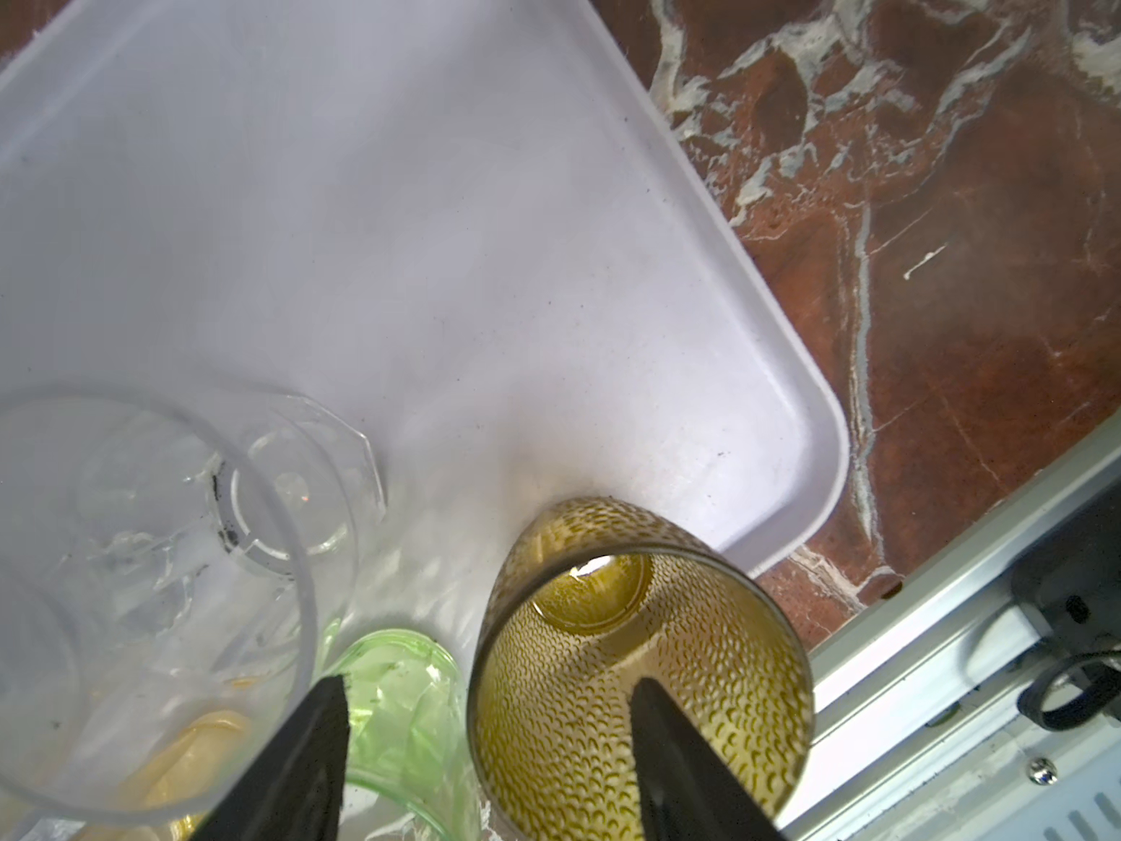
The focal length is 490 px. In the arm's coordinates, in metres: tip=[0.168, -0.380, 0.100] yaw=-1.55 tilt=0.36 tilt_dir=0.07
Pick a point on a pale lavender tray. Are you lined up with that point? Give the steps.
Pale lavender tray: pixel (329, 225)
Where the gripper would land: (491, 683)
Error right in the picture ~ -0.057 m
Error up in the picture ~ 0.110 m
Picture right, in the arm's axes = (cos(yaw), sin(yaw)) = (cos(-1.55), sin(-1.55)) = (0.021, -1.000)
Picture up, in the arm's axes = (-sin(yaw), cos(yaw)) = (1.000, 0.021)
Move = error right * picture right + error up * picture up = -0.057 * (0.021, -1.000) + 0.110 * (1.000, 0.021) = (0.109, 0.059) m
New position = tip + move = (0.168, -0.380) + (0.109, 0.059) = (0.277, -0.321) m
Distance to move = sqrt(0.109**2 + 0.059**2) = 0.124 m
Lined up (within 0.02 m)? 0.124 >= 0.02, so no
